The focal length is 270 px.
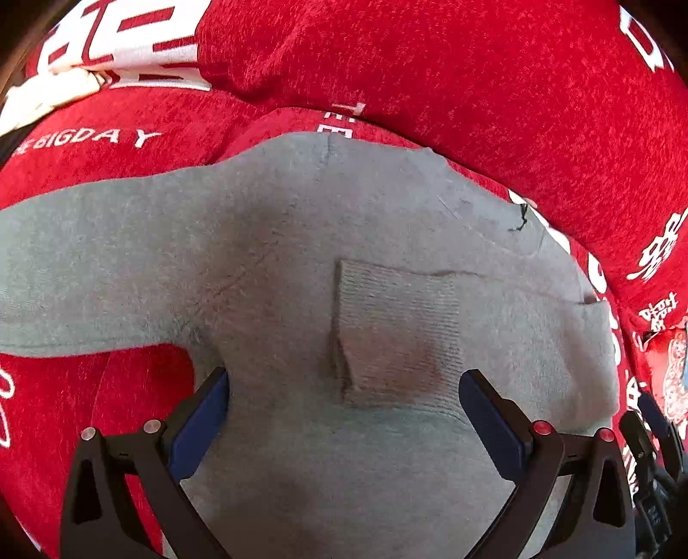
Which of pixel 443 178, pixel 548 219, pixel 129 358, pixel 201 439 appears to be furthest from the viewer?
pixel 548 219

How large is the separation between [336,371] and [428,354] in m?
0.051

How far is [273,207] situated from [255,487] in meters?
0.154

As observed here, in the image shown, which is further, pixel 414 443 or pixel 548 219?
pixel 548 219

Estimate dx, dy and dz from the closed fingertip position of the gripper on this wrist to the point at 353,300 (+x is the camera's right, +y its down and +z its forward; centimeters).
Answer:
(0.4, -3.1, 1.1)

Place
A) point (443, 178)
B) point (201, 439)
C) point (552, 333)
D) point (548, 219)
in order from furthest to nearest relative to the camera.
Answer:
point (548, 219), point (443, 178), point (552, 333), point (201, 439)

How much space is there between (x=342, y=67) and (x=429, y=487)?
1.039 ft

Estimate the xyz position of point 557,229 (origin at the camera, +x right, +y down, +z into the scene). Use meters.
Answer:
(0.297, -0.090, 0.280)

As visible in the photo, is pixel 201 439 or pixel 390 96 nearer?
pixel 201 439

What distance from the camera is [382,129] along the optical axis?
0.237 metres

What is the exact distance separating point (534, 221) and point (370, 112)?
0.221 m

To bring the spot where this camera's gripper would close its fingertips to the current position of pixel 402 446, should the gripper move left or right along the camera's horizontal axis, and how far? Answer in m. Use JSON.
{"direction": "right", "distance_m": 0.028}

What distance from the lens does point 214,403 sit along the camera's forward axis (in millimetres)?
91

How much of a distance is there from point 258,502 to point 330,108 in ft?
1.039

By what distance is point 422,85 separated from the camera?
0.582ft

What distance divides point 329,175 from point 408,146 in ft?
0.392

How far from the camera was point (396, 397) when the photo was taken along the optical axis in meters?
0.122

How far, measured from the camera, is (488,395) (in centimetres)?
8.5

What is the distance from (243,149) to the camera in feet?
0.641

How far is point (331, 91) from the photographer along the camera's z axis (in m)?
0.205

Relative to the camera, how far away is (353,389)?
4.68 inches

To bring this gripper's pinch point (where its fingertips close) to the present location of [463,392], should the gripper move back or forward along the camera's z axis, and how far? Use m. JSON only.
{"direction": "back", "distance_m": 0.027}

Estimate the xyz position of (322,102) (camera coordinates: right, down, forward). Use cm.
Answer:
(-2.3, -19.4, 21.9)

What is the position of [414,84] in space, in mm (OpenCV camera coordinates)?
(61, -187, 179)

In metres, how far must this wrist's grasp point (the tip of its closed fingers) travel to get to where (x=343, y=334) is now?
0.014

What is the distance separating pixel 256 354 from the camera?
0.120 metres
